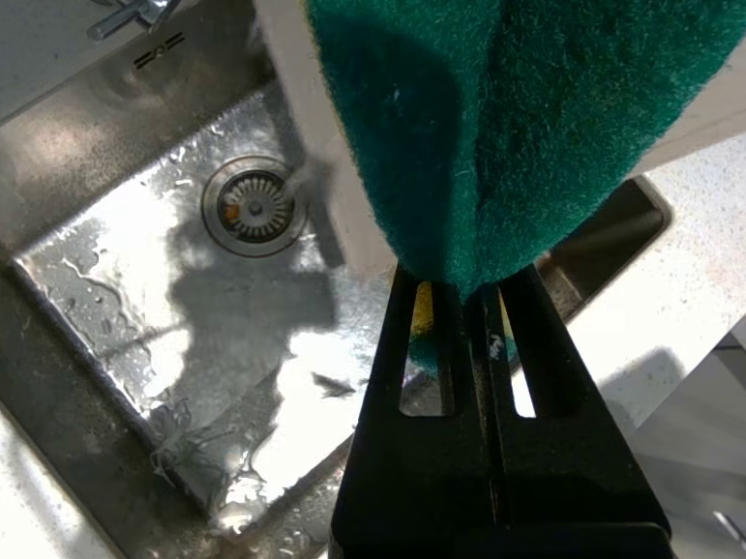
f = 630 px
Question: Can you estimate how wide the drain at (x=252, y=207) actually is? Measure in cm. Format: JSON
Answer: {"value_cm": 10.4}

